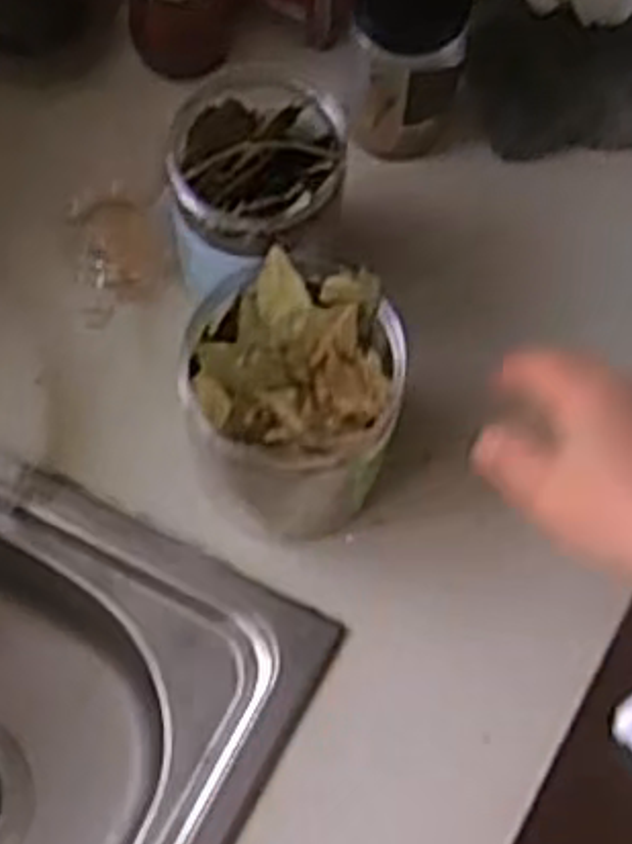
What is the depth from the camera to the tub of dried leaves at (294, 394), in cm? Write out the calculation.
Opposite edges: (282, 248), (282, 537)
True span across the view ≈ 13.6 cm
Apparent span = 537 − 248 = 289 px
Focal length ≈ 1290 px
Depth = focal length × true span / apparent span = 1290 × 13.6 / 289 = 60.7 cm
